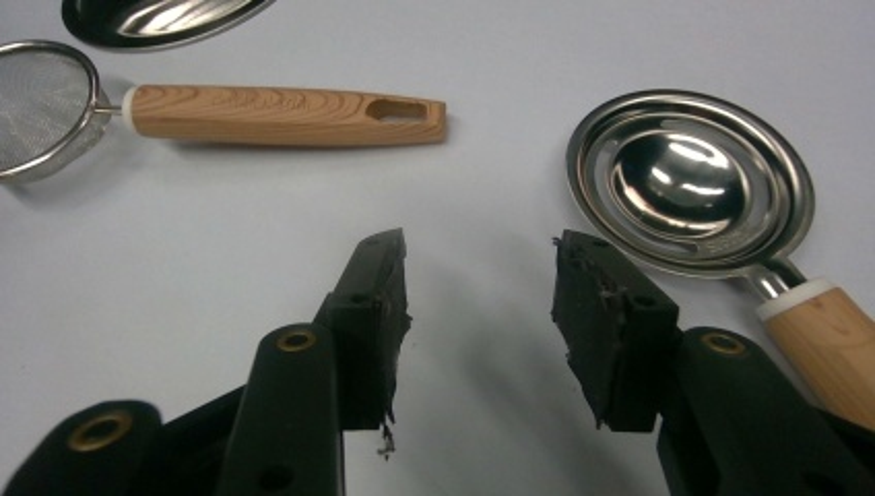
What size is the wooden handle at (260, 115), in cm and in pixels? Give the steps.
Physical size ≈ 12.3 cm
Edges: (122, 110), (444, 122)
Apparent size = sqrt((444 - 122)^2 + (122 - 110)^2) = 322 px
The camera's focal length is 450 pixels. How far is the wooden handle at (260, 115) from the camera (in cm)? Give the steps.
Depth = focal length * physical size / apparent size = 450 * 12.3 / 322 = 17.2 cm
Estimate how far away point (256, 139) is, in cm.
17.4
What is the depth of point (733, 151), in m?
0.148
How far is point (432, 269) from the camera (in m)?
0.152
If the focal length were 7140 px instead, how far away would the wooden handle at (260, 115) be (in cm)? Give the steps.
Depth = focal length * physical size / apparent size = 7140 * 12.3 / 322 = 272.7 cm
